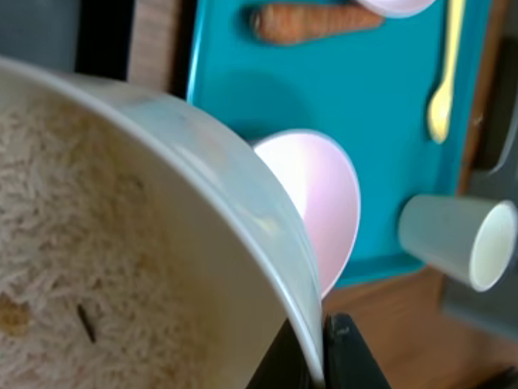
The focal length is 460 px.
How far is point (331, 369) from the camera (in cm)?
6.8
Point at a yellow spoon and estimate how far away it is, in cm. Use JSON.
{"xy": [442, 98], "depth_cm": 41.9}
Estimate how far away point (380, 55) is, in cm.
36.7
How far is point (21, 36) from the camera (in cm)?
20.5
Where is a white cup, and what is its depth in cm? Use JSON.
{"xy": [457, 231], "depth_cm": 37.7}
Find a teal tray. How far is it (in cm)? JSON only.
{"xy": [344, 85], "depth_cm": 34.7}
